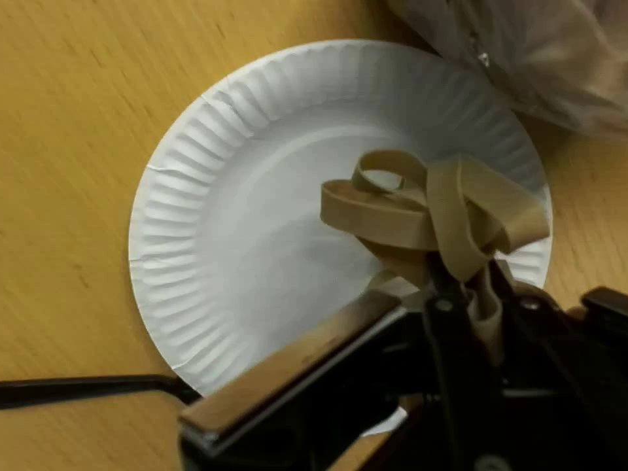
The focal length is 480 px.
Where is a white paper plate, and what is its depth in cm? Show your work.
Pixel: (244, 270)
Endpoints: (131, 278), (492, 94)
Apparent size = sqrt((492 - 131)^2 + (278 - 94)^2) = 405 px
True size ≈ 20.7 cm
Depth = focal length * true size / apparent size = 480 * 20.7 / 405 = 24.5 cm
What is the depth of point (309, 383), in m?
0.095
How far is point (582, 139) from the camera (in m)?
0.272
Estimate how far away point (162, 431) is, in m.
0.291
